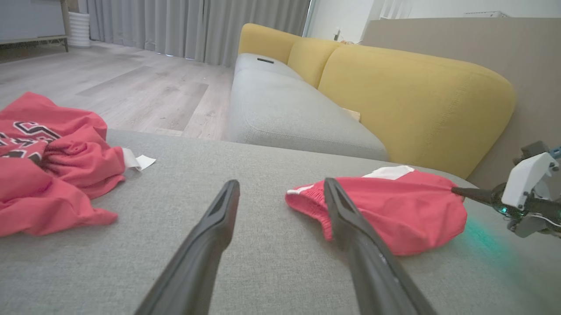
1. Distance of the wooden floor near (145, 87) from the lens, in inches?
around 68.1 in
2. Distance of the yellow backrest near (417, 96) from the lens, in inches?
around 30.0 in
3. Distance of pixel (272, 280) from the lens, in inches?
around 8.1 in
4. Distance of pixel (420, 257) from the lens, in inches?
around 10.8 in
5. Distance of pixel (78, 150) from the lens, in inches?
around 9.5 in
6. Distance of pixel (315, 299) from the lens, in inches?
around 7.9 in
